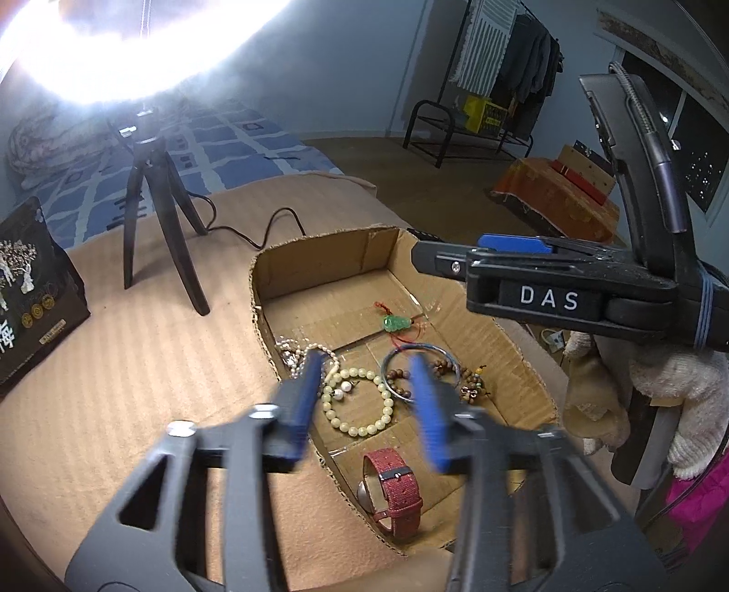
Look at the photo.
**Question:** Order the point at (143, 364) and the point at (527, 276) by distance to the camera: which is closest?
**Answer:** That would be the point at (527, 276).

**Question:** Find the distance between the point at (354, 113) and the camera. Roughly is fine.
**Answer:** It's 1612 millimetres away.

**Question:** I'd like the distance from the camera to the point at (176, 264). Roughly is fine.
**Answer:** 228 millimetres or so.

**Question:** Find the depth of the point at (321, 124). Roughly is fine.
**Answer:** 1547 millimetres from the camera.

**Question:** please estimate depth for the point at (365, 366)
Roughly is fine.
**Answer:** It's roughly 244 millimetres from the lens.

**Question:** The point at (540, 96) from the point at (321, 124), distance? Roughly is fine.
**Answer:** Straight line: 1751 millimetres.

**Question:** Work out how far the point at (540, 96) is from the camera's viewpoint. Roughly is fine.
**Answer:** 1524 millimetres from the camera.

